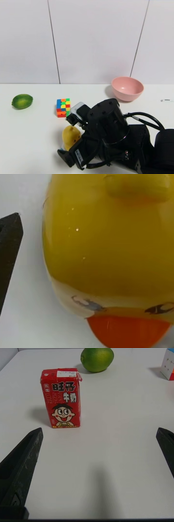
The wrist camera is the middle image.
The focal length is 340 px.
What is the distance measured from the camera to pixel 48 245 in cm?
8.1

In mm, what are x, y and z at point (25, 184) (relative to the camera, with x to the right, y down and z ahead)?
(-36, -46, 204)

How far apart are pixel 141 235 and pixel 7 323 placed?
0.140 metres

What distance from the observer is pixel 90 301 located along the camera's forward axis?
3.20 inches

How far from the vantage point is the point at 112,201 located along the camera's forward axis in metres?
0.068

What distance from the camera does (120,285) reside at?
74 mm

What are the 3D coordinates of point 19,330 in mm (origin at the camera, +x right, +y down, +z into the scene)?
(-36, 38, 189)

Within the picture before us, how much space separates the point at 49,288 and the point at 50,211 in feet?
0.375

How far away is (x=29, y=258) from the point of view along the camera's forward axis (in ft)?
0.641

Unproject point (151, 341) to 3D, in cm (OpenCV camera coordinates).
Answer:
(1.7, 2.1, 8.9)

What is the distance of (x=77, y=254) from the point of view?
7.5 cm

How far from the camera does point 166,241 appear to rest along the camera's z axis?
0.069 m

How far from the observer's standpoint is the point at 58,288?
0.086m

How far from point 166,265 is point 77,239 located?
2.0 cm

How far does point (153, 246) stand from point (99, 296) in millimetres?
18

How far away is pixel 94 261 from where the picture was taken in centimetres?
7.3
